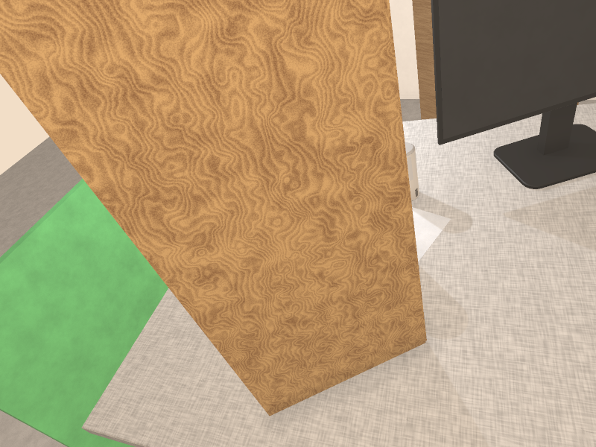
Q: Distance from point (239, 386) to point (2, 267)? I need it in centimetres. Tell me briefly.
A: 53.6 cm or so.
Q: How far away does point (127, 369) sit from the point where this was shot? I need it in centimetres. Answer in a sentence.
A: Its depth is about 77.7 cm.
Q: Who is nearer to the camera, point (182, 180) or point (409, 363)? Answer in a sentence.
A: Point (182, 180) is nearer the lens.
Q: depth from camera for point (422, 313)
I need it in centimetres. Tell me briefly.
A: 59.9 cm from the camera.
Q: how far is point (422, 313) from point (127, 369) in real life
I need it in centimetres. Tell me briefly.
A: Approximately 58.0 cm.
